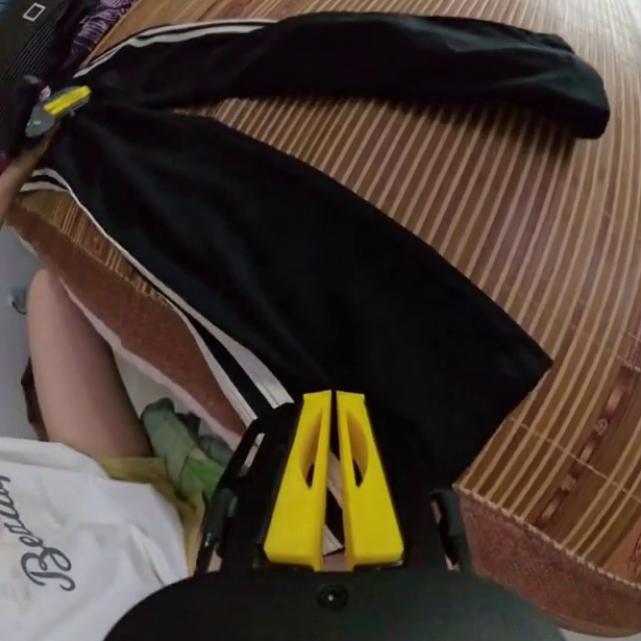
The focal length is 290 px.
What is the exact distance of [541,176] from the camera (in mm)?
185

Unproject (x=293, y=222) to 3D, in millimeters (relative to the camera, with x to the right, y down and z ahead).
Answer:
(-23, -84, 247)

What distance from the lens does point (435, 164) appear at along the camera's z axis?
215 millimetres

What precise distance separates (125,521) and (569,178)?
756mm

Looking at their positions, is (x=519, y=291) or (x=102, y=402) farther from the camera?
(x=102, y=402)

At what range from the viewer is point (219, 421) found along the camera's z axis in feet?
0.856

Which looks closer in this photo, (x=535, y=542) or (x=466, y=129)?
(x=535, y=542)

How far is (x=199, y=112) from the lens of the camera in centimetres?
30.1

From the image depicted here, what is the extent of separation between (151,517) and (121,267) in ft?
1.418

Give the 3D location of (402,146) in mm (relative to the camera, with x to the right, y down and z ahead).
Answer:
(68, -150, 225)

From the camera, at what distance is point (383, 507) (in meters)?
0.063

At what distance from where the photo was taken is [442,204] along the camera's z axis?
21.1 cm

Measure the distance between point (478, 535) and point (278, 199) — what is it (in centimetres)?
32.9

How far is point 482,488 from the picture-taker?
0.181 metres

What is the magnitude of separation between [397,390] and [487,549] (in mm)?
156

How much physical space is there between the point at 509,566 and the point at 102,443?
683 millimetres

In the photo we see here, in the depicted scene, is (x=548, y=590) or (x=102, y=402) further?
(x=102, y=402)

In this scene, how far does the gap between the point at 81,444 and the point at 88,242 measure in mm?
384

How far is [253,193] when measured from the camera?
0.257 m

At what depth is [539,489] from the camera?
0.162 m

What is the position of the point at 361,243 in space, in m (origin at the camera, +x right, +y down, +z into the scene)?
(0.032, -0.061, 0.229)
